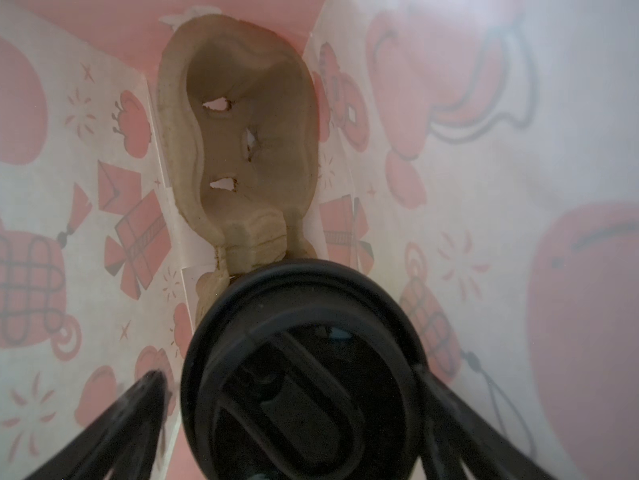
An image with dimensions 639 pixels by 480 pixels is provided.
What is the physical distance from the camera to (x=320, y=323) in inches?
3.41

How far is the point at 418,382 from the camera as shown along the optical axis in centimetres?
9.8

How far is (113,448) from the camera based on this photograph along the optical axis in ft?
0.21

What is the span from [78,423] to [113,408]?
7.2 cm

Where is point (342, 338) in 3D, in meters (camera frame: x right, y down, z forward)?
(0.007, 0.030, 0.092)

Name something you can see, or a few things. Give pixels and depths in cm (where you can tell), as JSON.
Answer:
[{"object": "black sip lid", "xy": [298, 325], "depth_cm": 8.5}, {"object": "pulp cup carrier", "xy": [245, 145]}]

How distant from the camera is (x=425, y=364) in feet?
0.35

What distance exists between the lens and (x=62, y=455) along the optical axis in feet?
0.18

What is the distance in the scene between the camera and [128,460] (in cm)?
7.5

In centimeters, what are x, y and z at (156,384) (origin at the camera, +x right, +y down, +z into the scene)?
(-5.5, 4.5, 8.6)

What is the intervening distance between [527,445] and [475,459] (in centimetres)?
2.8

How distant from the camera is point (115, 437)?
0.07 meters

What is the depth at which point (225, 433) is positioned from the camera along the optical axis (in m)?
0.09
